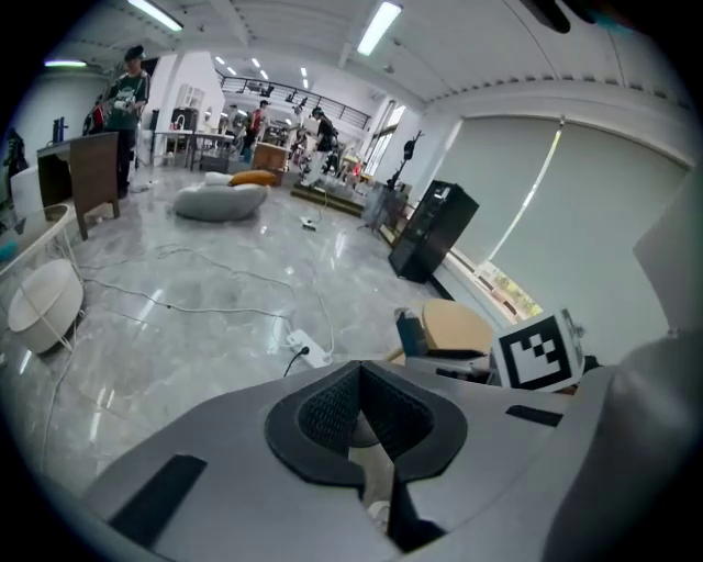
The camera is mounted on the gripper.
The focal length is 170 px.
pixel of the box = x=411, y=328
the spot at pixel x=240, y=148 compared to the spot at pixel x=317, y=287, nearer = the spot at pixel x=317, y=287
viewer distance to the spot at pixel x=259, y=253 = 111 cm
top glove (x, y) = not in the image
